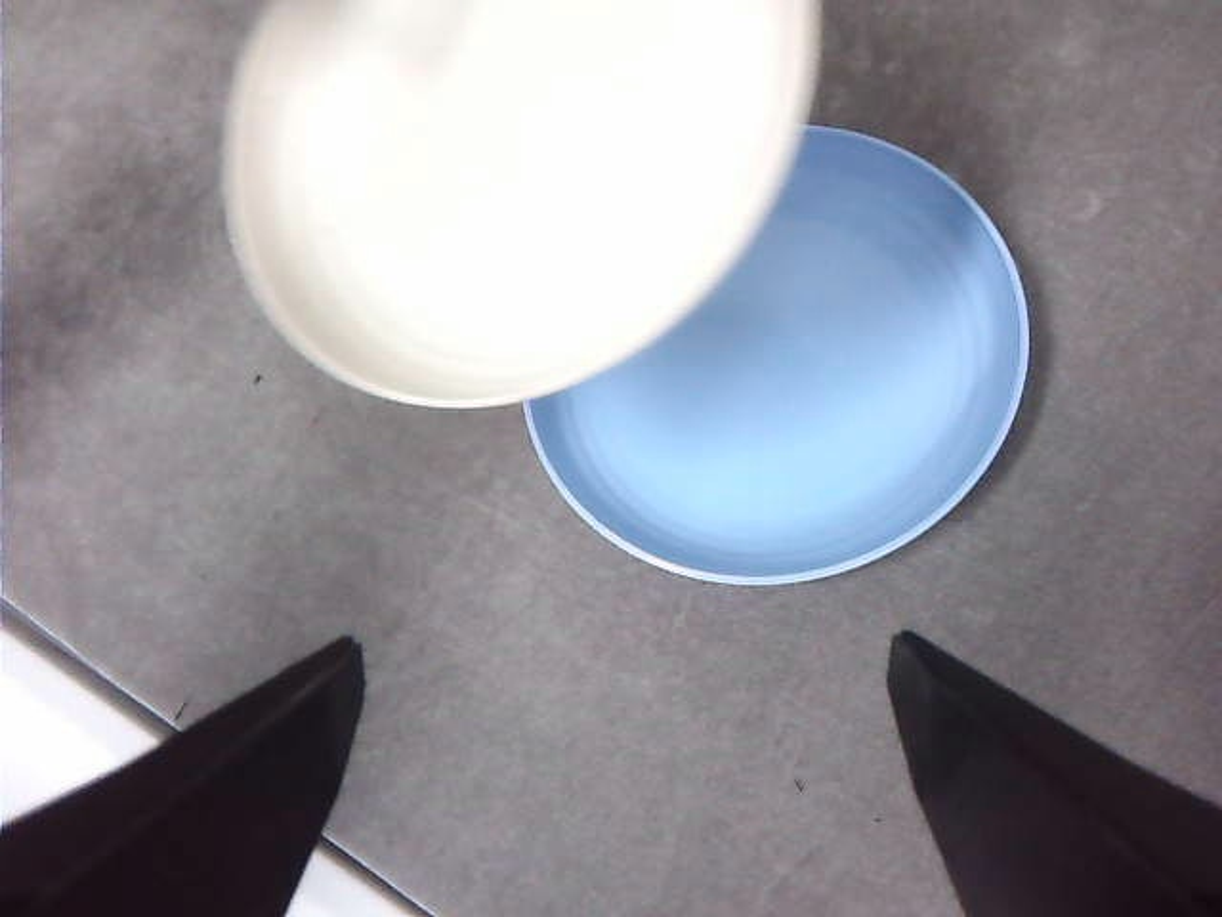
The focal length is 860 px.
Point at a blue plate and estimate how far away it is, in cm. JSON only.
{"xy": [829, 402], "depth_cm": 35.0}
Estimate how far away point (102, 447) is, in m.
0.437
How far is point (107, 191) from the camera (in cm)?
49.7
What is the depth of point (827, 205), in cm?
37.7
